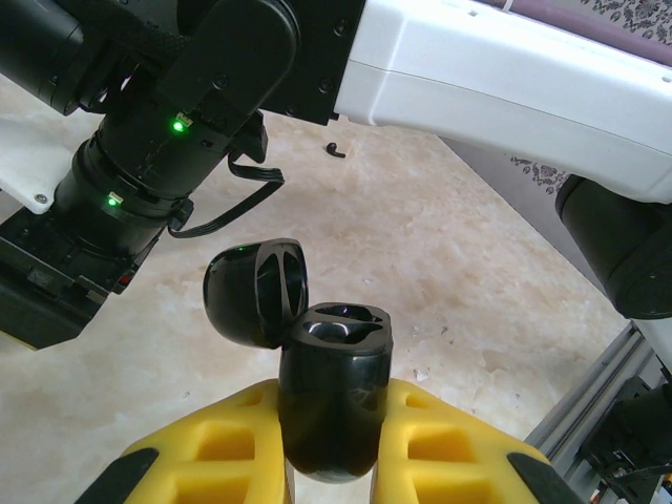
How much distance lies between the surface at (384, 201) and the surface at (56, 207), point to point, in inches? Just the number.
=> 17.1
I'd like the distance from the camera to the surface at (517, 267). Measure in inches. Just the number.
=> 24.3
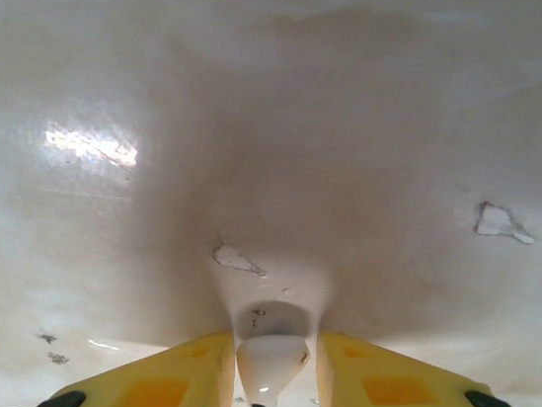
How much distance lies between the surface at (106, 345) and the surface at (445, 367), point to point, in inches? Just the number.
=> 3.4
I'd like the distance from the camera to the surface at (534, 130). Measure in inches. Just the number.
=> 2.5
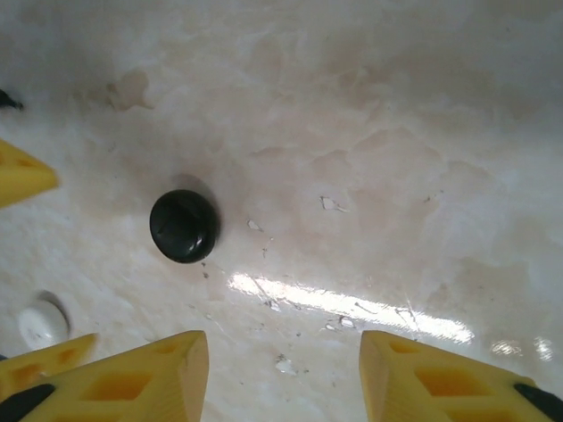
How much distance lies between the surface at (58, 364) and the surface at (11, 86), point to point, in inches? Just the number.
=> 10.4
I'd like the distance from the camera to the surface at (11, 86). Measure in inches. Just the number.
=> 11.5
